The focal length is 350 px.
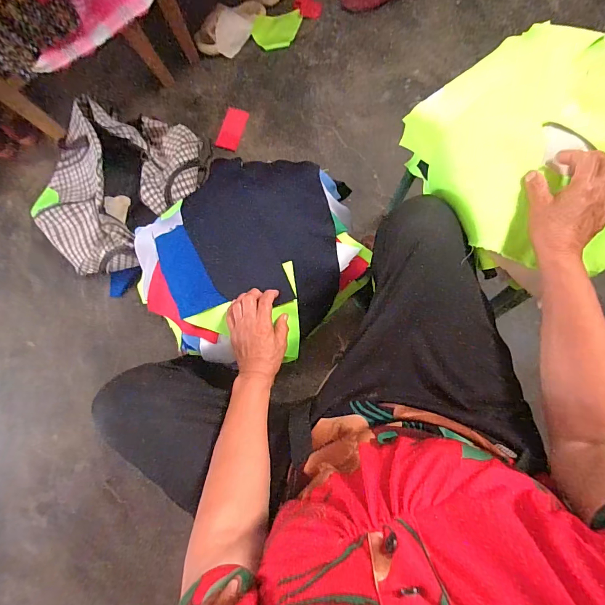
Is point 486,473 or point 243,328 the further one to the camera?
point 243,328

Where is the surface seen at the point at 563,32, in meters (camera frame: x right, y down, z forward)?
(0.332, -0.343, 0.448)

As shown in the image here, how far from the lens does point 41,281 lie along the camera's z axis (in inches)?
39.44

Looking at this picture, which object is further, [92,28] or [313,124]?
[313,124]

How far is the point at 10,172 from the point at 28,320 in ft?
1.387

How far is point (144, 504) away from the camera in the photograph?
900 millimetres

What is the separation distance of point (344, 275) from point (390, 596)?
0.441 metres

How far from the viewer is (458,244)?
1.474 ft

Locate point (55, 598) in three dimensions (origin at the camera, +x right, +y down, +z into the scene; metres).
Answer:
(-0.597, 0.714, 0.850)

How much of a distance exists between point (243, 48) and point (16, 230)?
2.752 ft

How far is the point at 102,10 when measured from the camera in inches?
29.50

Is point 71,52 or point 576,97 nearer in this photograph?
point 576,97

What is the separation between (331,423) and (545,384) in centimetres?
24.5

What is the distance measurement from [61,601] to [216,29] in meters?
1.544

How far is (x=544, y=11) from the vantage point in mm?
979

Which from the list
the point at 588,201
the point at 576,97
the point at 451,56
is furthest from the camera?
the point at 451,56

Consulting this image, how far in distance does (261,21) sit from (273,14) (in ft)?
0.135

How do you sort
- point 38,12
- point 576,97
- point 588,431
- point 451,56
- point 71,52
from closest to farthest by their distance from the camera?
1. point 588,431
2. point 576,97
3. point 38,12
4. point 71,52
5. point 451,56

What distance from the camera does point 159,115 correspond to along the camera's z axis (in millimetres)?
1034

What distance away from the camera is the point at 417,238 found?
17.77 inches

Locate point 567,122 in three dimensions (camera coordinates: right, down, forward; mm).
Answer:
(334, -226, 444)

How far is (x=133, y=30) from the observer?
0.883 metres

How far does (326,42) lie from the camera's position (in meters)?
1.013
